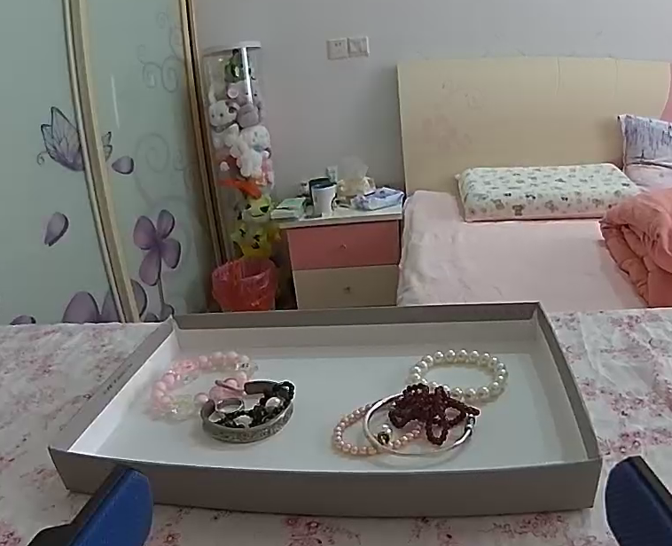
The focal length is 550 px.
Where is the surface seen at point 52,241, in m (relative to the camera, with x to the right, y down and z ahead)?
(-0.803, -0.099, 1.403)

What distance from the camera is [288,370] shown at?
43.3cm

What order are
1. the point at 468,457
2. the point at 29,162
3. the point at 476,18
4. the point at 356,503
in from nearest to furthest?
the point at 356,503 → the point at 468,457 → the point at 29,162 → the point at 476,18

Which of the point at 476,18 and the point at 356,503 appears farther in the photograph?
the point at 476,18

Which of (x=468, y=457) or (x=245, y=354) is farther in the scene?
(x=245, y=354)

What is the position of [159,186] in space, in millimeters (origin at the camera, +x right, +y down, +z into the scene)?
(-676, -334, 2001)

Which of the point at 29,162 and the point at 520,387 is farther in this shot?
the point at 29,162

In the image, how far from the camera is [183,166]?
2.216 metres

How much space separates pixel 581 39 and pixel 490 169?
2.395ft

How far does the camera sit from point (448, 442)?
324mm

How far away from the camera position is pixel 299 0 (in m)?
2.148

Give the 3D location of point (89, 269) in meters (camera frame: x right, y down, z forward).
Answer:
(-0.763, -0.021, 1.570)

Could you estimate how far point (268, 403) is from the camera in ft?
1.233

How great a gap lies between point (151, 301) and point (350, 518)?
1766 millimetres

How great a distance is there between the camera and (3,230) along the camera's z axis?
47.55 inches

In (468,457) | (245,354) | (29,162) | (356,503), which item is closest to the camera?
(356,503)

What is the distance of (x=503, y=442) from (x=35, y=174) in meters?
1.439

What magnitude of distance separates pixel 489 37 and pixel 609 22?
0.541 meters

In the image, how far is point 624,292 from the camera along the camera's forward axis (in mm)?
1207

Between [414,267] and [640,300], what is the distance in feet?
2.058

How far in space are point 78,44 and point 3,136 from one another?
0.431 metres

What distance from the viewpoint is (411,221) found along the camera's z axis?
1.945m

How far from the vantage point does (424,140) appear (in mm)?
2191
